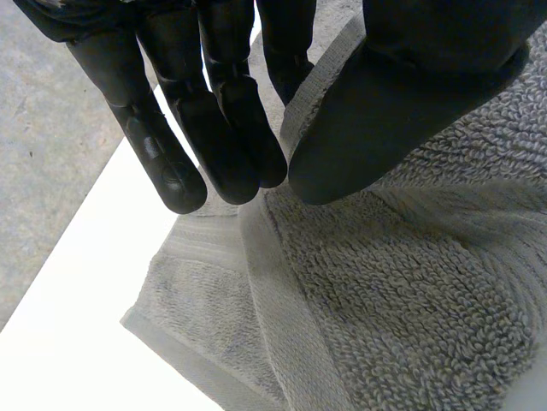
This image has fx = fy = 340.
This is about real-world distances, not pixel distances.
distance the spot at pixel <75, 154> to the spot at pixel <13, 39> = 18 centimeters
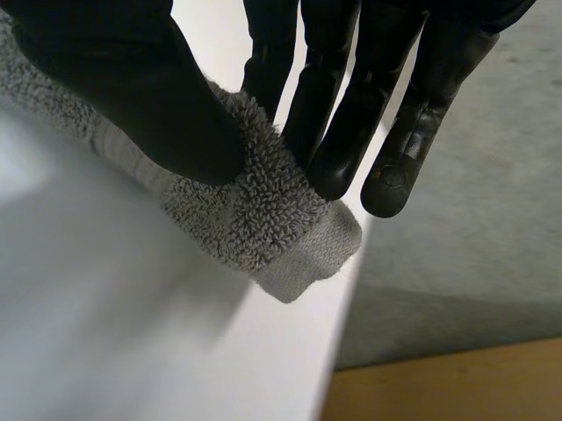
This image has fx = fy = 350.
distance the spot at pixel <493, 236> to the spot at pixel <424, 200> = 15 centimeters
